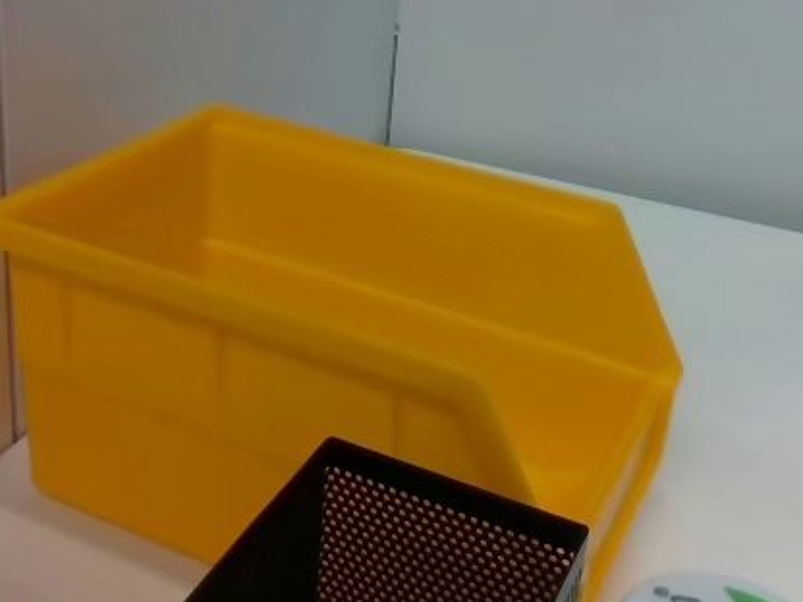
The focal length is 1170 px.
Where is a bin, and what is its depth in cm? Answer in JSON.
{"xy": [460, 371], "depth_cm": 32.2}
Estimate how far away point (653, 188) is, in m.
0.773
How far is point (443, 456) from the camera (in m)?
0.337
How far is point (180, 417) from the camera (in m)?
0.387
